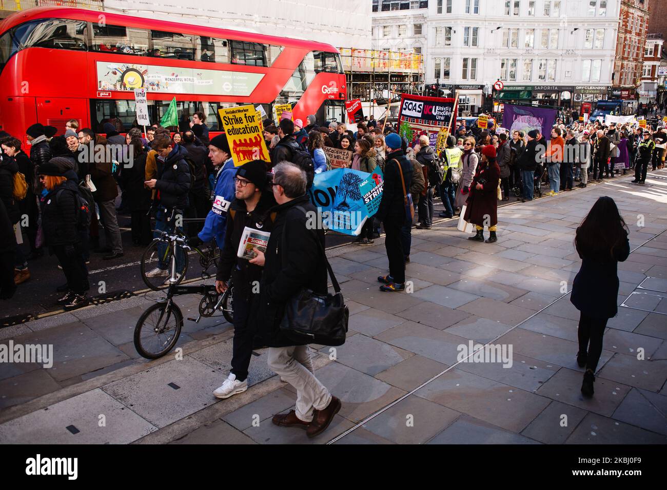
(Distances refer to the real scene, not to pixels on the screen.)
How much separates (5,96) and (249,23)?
19.7 meters

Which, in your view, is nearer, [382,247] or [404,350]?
[404,350]

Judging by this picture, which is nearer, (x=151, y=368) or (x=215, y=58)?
(x=151, y=368)

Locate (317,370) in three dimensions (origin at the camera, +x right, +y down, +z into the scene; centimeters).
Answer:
(-14, 115, 510)

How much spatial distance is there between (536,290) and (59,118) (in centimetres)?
1126

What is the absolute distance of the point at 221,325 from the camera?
6.17 metres

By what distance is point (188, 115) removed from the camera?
1580cm

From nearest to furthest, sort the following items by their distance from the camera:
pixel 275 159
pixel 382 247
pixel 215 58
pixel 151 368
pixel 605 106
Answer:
pixel 151 368 → pixel 275 159 → pixel 382 247 → pixel 215 58 → pixel 605 106

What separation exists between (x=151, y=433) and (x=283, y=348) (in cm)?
121

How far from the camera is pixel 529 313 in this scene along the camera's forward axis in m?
6.57

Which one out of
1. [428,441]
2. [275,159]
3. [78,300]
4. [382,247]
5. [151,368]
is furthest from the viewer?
[382,247]

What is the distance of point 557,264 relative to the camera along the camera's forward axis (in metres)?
8.70

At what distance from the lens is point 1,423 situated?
4164 mm

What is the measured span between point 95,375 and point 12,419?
2.78 ft

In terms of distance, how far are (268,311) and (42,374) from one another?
2592 millimetres

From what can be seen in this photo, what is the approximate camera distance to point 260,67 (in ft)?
56.9

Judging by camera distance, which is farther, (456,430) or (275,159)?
(275,159)

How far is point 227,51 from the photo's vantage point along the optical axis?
16391 millimetres

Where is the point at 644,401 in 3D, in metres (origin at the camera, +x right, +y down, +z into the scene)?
(2.56, 1.29, 4.60)

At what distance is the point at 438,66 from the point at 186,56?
43.1 metres

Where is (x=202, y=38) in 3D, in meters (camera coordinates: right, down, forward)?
(-3.71, -5.86, 15.77)

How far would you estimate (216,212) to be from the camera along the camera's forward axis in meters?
5.31

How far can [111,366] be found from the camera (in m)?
5.16
